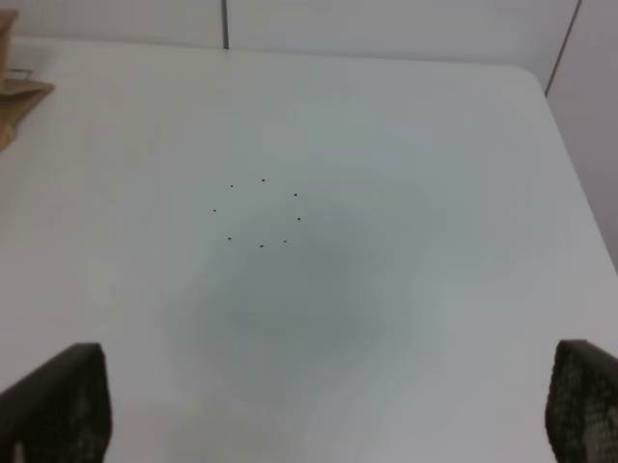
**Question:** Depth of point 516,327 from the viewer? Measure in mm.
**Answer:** 455 millimeters

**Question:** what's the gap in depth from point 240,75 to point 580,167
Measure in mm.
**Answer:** 136 millimeters

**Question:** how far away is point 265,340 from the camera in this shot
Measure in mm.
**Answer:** 439 millimeters

